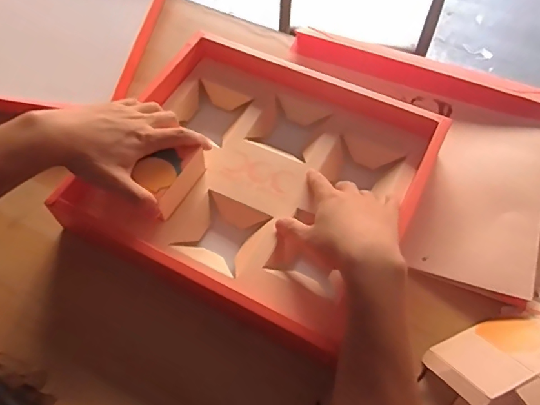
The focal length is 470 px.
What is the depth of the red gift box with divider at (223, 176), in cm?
55.5
